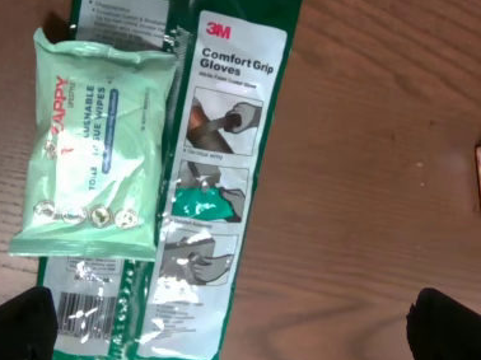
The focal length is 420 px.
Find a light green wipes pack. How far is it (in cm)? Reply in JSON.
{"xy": [103, 84], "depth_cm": 22.4}
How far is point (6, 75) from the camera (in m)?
0.242
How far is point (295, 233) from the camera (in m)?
0.322
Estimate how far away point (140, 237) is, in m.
0.257
